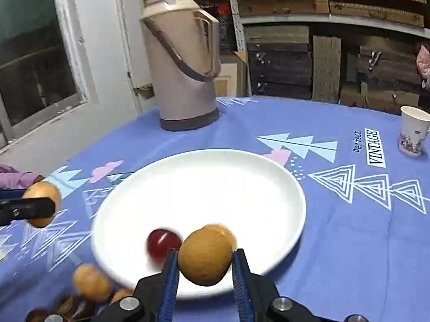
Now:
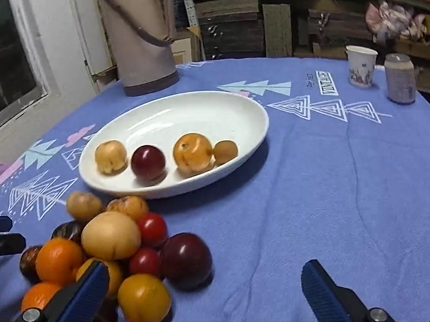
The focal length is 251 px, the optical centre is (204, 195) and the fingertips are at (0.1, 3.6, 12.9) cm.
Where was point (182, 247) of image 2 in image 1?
out of view
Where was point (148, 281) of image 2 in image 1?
out of view
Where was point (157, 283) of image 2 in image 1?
out of view
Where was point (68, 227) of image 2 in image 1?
[76, 300]
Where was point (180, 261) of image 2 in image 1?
out of view
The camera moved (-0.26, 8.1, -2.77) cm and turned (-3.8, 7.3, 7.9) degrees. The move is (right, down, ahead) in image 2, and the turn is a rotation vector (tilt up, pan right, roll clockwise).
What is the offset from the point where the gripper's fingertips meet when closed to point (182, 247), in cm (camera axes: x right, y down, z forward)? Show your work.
Match in image 1: out of view, so can't triangulate
Estimated depth ≈ 17.2 cm
Right of the camera = (x - centre x) × depth / focal length = (182 - 204) × 17.2 / 251 = -1.5 cm
Down from the camera = (y - centre y) × depth / focal length = (247 - 195) × 17.2 / 251 = 3.6 cm
From the fingertips = (right, down, depth) - fingertips = (-1.5, 3.6, 17.2) - (0.1, 3.6, 12.9) = (-1.6, 0.0, 4.3) cm
Would closing now pinch that exact spot? no
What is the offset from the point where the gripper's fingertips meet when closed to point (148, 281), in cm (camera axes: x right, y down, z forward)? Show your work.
Match in image 1: out of view, so can't triangulate
Estimated depth ≈ 16.0 cm
Right of the camera ≈ -3.8 cm
Down from the camera ≈ 5.8 cm
From the fingertips = (right, down, depth) - fingertips = (-3.8, 5.8, 16.0) - (0.1, 3.6, 12.9) = (-3.9, 2.2, 3.1) cm
Would closing now pinch that exact spot? no
